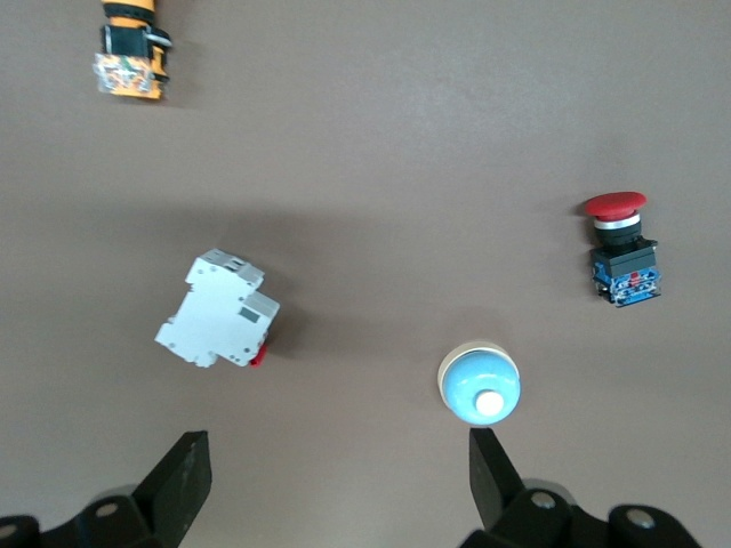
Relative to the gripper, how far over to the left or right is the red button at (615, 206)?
Right by 18.3 centimetres.
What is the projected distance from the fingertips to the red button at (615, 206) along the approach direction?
14.8 centimetres.
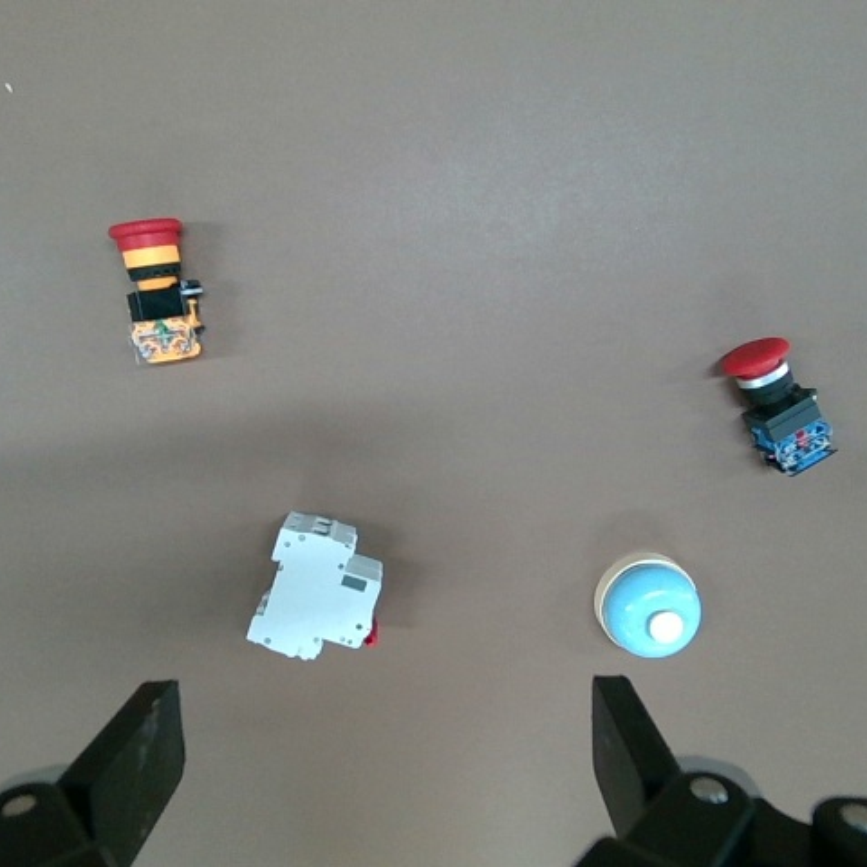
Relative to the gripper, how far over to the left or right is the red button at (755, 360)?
Right by 20.0 centimetres.
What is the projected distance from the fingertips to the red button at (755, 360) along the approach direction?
24.7 centimetres.
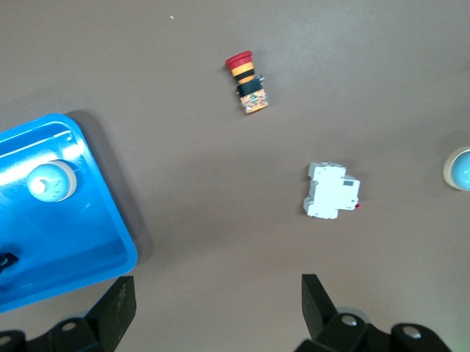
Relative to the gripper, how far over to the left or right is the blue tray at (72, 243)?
Left by 26.0 centimetres.
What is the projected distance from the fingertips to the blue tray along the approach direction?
30.0 centimetres.
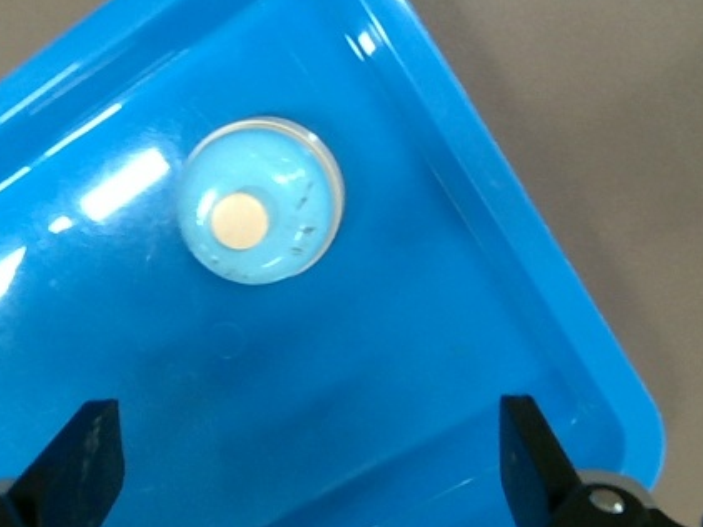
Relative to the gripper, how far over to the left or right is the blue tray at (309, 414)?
Left by 0.7 centimetres.
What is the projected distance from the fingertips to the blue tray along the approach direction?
10.8 centimetres.
